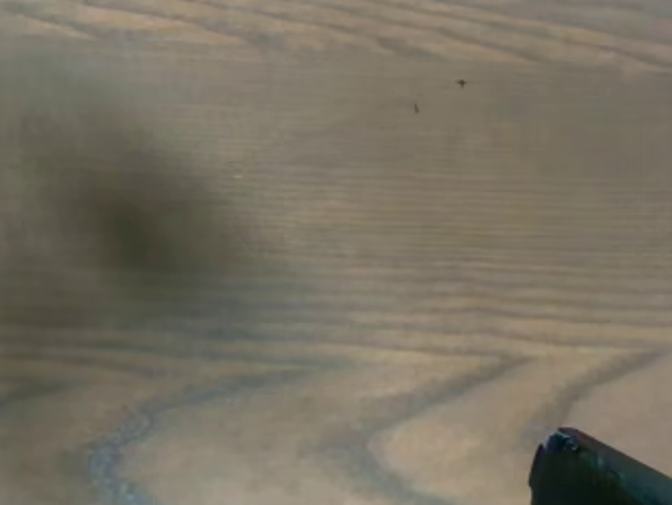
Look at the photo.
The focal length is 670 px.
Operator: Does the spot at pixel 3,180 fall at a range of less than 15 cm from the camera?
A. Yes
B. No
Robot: B
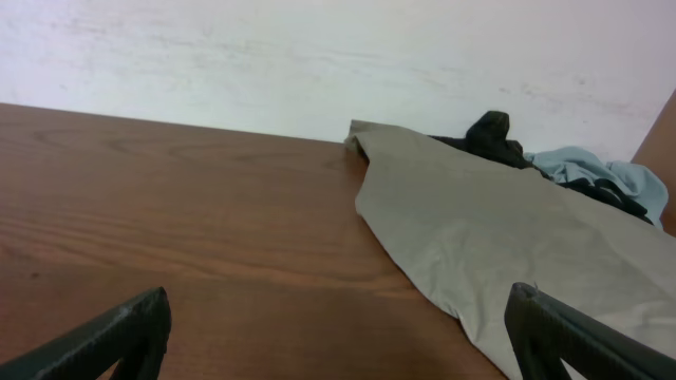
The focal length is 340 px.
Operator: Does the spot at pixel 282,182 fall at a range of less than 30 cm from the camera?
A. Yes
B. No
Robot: B
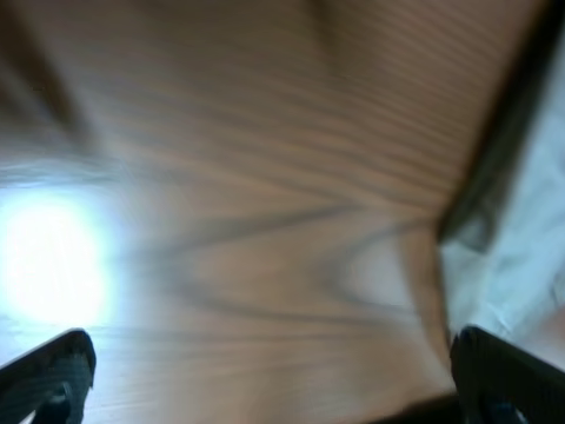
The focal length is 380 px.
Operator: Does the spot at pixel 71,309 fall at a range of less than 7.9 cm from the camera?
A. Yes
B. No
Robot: B
